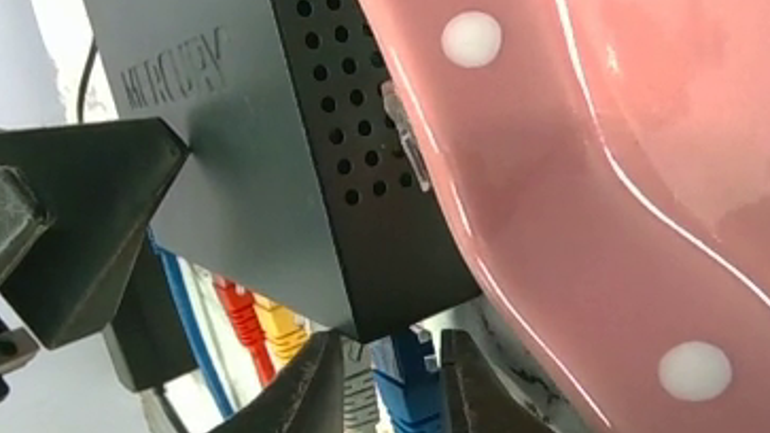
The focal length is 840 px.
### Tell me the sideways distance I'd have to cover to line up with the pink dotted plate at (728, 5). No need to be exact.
Roughly 3cm right.

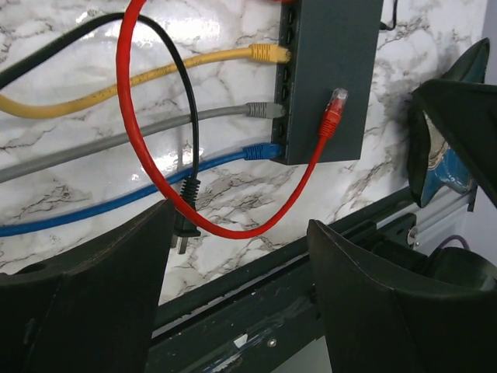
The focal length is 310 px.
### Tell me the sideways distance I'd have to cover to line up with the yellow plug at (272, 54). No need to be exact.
Roughly 2cm right.

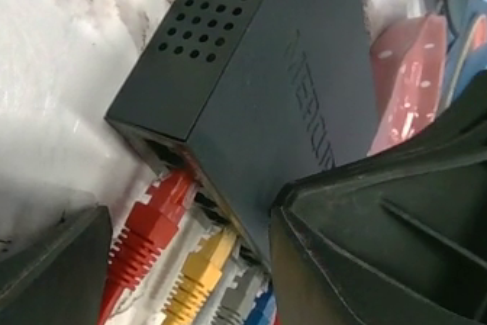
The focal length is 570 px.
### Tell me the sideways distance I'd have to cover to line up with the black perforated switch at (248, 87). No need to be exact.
Roughly 2cm right.

